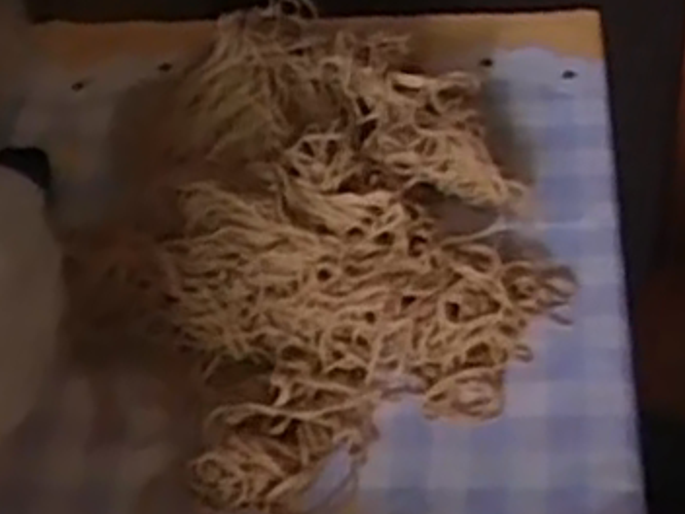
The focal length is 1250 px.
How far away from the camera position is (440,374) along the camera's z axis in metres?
0.69

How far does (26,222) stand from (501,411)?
270 mm

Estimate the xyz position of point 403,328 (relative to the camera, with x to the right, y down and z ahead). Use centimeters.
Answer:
(3.4, 3.9, 69.3)

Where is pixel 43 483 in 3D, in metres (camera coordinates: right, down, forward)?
(-0.157, 0.120, 0.678)

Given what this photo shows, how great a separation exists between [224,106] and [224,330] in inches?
6.06

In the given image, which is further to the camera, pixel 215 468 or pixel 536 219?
pixel 536 219

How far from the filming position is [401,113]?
30.33 inches

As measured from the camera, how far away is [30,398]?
659 mm

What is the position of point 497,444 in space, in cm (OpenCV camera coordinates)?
(8.2, 10.0, 66.6)

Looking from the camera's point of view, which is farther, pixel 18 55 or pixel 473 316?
pixel 18 55

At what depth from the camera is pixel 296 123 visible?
767mm

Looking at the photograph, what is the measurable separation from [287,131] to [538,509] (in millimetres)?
269

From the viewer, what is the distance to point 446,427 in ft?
2.22

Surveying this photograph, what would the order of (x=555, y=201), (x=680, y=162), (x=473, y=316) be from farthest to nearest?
(x=680, y=162) → (x=555, y=201) → (x=473, y=316)

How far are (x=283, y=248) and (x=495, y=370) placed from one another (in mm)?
135

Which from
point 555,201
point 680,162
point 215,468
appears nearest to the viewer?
point 215,468

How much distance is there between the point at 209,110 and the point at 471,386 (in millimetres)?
239

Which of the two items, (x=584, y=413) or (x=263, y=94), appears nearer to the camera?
(x=584, y=413)

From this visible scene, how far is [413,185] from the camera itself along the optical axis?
2.475 feet

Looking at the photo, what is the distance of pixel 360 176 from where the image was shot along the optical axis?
73.1 cm

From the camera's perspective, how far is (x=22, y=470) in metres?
0.69

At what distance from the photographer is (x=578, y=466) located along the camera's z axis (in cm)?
65.6

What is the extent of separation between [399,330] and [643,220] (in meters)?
0.52
